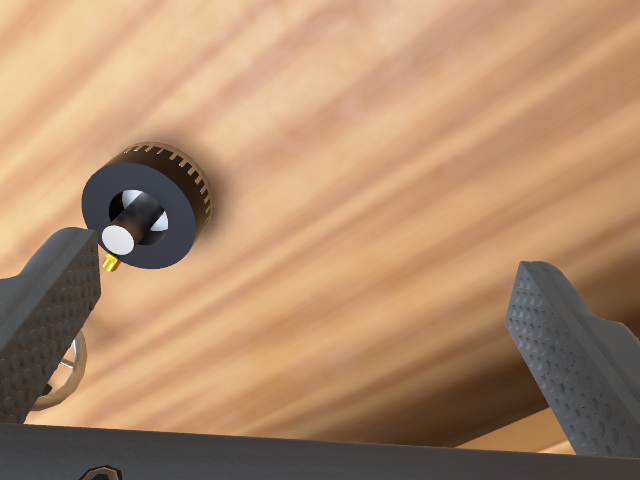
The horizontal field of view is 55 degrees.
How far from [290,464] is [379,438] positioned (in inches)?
24.18

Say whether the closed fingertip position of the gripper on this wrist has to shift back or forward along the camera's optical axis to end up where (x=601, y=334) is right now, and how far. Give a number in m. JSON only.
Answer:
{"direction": "back", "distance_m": 0.035}

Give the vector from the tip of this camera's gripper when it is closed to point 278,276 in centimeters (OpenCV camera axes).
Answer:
(-3.6, 2.4, 40.8)

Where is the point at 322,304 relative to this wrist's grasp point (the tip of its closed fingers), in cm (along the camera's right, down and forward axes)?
(0.5, 5.1, 41.6)

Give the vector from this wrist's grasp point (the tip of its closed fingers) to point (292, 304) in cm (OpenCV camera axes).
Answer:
(-2.4, 5.2, 42.1)

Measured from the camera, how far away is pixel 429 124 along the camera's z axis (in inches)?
18.82

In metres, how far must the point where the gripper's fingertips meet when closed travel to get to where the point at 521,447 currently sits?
0.24

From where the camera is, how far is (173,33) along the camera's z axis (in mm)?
476

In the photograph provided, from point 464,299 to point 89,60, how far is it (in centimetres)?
38.1

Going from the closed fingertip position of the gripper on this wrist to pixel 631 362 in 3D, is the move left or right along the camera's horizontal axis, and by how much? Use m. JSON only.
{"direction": "right", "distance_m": 0.065}

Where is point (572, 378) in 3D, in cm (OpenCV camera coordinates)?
(5.3, 2.9, 12.7)

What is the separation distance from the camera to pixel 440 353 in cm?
58.5

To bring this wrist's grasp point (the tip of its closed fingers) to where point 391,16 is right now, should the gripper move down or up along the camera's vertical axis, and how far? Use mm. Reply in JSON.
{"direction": "up", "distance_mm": 173}

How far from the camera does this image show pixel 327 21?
45.3 cm

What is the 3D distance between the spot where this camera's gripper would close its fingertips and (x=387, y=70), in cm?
33.5

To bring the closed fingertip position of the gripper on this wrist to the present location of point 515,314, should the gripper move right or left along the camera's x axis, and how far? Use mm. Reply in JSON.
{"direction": "right", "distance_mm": 55}

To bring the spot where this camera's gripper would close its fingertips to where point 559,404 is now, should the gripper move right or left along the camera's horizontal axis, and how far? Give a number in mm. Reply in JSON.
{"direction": "right", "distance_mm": 55}

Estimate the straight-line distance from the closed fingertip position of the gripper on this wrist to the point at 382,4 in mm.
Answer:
334

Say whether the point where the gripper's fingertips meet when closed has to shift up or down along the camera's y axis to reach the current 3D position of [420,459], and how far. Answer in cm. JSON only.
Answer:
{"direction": "down", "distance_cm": 1.7}

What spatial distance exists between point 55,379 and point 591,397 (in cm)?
68.3
